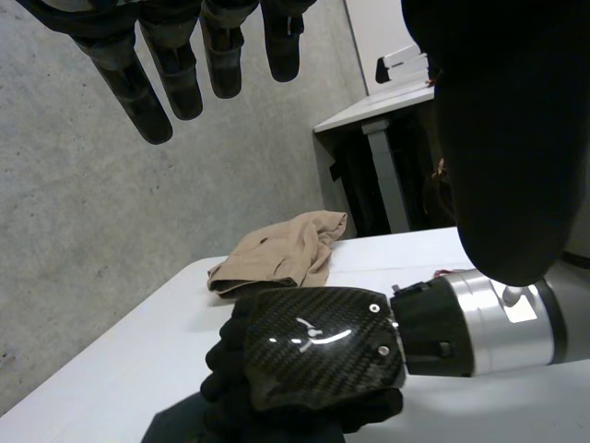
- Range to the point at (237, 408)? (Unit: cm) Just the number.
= 20
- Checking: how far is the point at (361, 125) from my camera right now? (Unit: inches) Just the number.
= 72
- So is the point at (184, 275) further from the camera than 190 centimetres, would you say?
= No.
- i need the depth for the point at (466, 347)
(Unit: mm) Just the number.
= 206
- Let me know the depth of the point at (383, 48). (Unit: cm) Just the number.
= 219
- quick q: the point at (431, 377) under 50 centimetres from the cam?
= Yes.
